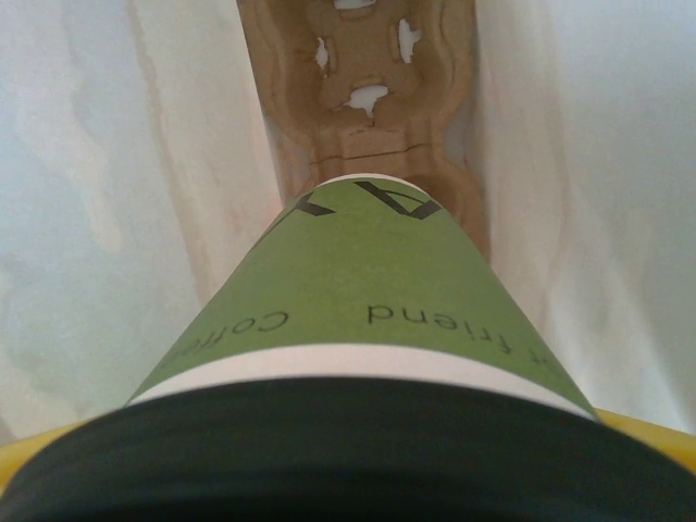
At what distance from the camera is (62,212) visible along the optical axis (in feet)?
1.03

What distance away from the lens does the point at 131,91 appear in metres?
0.27

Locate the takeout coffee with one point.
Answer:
(359, 295)

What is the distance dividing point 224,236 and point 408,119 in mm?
155

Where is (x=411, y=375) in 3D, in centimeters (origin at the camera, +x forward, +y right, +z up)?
(4.9, 0.8, -1.3)

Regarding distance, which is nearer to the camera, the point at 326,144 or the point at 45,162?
the point at 326,144

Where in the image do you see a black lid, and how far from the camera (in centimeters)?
[327, 458], 4.1 centimeters

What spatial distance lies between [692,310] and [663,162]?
0.353 ft

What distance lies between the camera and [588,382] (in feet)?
1.04

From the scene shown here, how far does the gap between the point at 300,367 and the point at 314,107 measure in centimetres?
20.5

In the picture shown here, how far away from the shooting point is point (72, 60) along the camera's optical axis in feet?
0.88

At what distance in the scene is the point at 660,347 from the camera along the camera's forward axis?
0.978ft

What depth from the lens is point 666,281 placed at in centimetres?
27.8

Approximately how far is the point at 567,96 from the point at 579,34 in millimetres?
31

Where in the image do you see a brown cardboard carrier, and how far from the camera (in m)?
[364, 98], 0.231 m

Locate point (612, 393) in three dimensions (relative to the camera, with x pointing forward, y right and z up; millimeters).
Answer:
(318, 203, -98)

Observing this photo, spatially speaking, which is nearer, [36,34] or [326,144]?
[326,144]

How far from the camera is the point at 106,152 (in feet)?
0.95

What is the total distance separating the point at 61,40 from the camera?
0.868 feet
